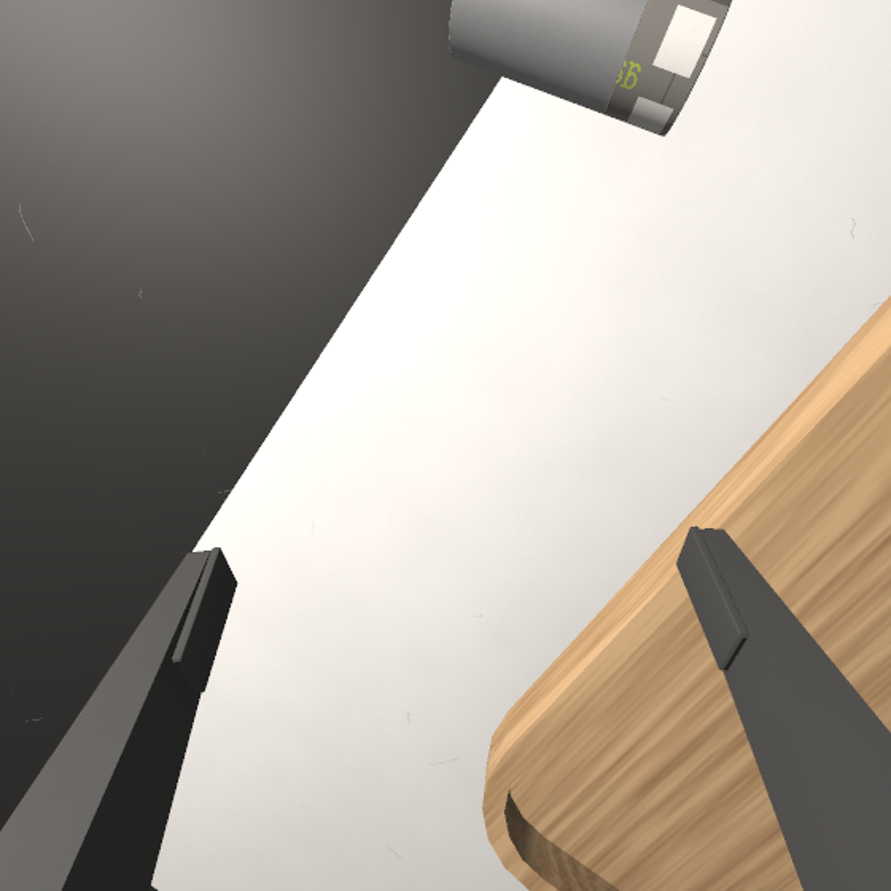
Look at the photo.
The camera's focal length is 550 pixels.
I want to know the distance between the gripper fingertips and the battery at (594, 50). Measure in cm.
12.3 centimetres
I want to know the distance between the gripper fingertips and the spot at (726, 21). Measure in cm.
15.9 centimetres
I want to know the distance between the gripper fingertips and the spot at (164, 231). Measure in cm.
14.9 centimetres
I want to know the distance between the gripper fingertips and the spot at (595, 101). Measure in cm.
11.9 centimetres
